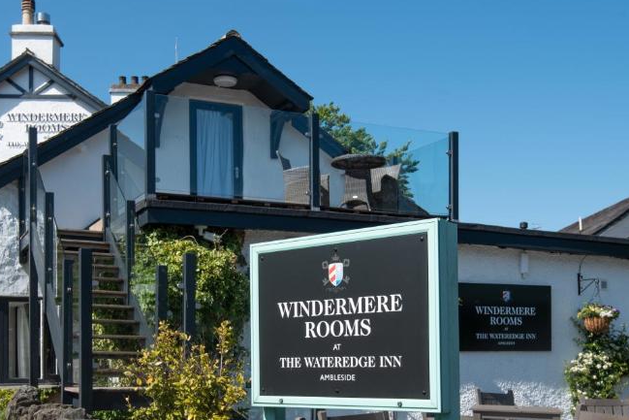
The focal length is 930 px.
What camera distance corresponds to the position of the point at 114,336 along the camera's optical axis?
393 inches

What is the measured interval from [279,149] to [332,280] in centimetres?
725

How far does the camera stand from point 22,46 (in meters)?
26.1

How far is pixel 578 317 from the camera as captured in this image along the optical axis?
1340cm

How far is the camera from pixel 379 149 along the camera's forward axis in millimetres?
13113

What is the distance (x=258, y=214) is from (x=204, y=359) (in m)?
3.56

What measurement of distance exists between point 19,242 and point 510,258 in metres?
7.16

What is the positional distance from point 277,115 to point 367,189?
159 cm

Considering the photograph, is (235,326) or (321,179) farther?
(321,179)

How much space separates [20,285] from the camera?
14058 millimetres

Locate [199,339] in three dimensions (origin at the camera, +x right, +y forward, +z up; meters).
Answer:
(-1.29, 10.33, -1.45)

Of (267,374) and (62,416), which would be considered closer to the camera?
(267,374)

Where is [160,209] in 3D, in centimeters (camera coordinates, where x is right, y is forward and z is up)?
(-180, 1086, 1)

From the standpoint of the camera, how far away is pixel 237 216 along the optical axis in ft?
37.1

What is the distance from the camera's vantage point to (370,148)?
13253 millimetres

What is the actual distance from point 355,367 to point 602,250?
9.09 metres

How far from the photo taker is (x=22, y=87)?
25357 millimetres

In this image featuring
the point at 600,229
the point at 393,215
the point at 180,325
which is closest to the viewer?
the point at 180,325

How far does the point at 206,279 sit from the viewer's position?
10.8m

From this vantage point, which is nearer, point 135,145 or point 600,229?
point 135,145

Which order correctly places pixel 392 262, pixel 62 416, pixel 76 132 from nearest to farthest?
pixel 392 262 → pixel 62 416 → pixel 76 132

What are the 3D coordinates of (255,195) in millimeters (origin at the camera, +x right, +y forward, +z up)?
(-763, 12036, 186)

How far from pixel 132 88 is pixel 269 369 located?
61.2 ft
